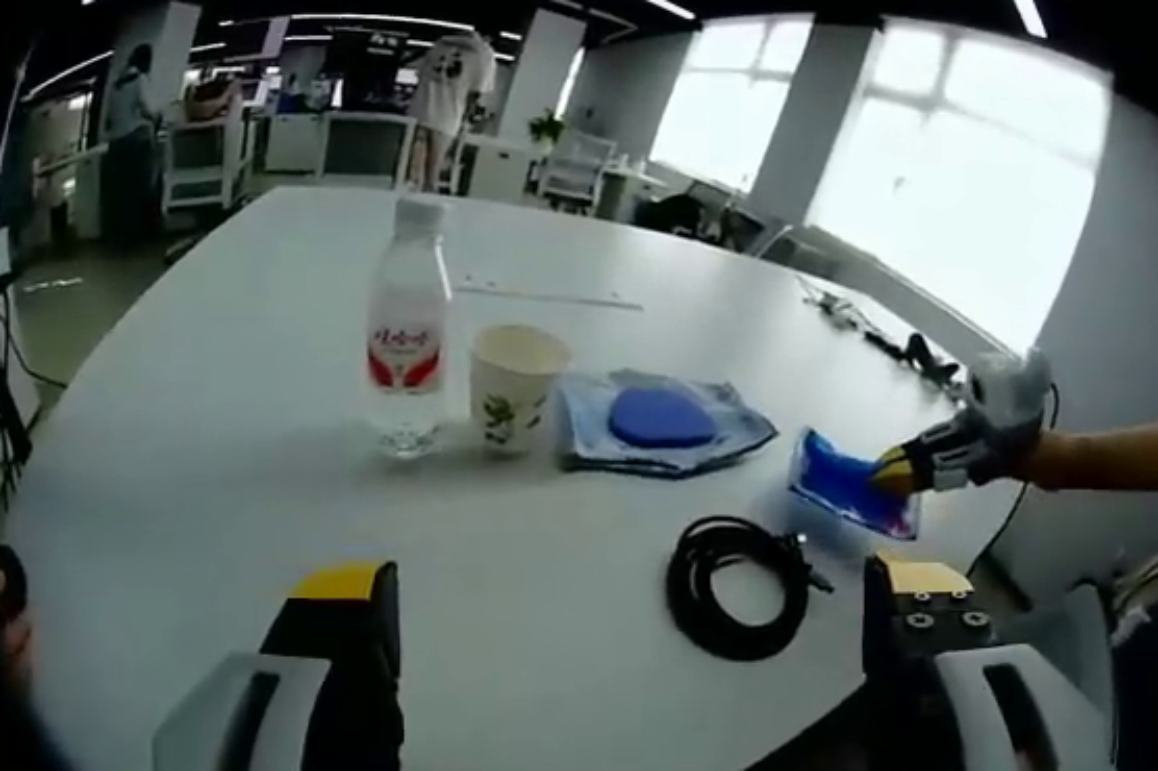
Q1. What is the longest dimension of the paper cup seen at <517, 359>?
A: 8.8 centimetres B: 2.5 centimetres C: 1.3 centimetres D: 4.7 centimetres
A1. A

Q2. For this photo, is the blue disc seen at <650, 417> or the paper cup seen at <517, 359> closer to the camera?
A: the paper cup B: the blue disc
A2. A

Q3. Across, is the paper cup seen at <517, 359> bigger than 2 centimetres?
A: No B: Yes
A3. B

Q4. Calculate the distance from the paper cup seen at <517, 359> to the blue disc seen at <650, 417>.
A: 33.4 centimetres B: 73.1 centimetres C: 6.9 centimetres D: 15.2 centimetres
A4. D

